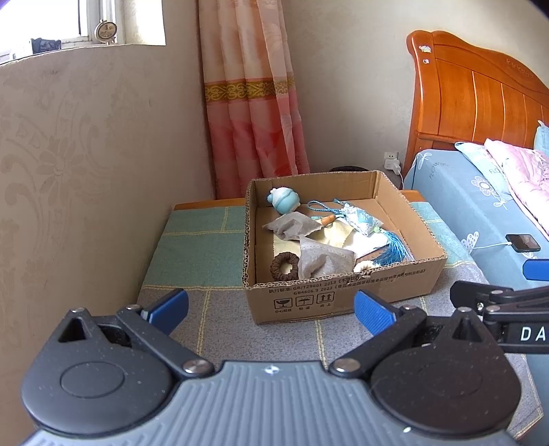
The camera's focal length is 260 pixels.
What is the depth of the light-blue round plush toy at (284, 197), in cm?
43.3
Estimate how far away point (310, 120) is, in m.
1.164
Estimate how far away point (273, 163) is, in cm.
88.9
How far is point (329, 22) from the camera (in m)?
0.864
